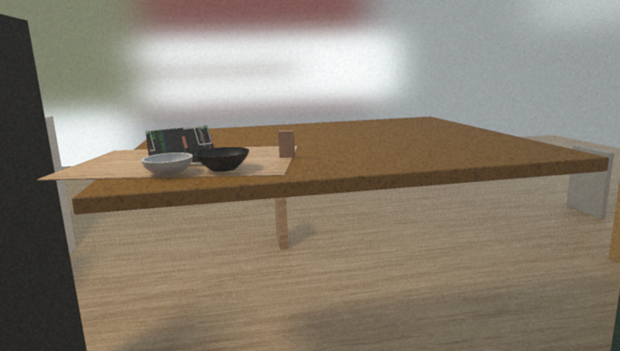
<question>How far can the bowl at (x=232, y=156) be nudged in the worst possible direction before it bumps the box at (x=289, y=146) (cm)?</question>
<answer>Around 8.5 cm</answer>
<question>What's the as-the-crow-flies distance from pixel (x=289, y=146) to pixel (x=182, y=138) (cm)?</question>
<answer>Around 27.4 cm</answer>
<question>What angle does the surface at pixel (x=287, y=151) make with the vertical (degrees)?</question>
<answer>Around 0 deg</answer>
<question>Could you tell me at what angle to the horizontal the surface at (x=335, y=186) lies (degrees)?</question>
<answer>Around 90 deg</answer>
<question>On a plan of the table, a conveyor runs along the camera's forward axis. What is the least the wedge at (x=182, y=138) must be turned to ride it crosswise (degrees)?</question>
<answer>Around 32 deg</answer>
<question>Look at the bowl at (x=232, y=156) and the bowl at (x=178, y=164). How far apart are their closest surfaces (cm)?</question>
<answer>Around 0.5 cm</answer>
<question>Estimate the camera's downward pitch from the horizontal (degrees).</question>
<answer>Around 14 deg</answer>
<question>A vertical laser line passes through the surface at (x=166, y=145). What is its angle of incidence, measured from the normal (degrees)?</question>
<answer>Around 55 deg</answer>
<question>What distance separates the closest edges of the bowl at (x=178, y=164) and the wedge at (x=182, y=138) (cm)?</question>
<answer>Around 12.5 cm</answer>
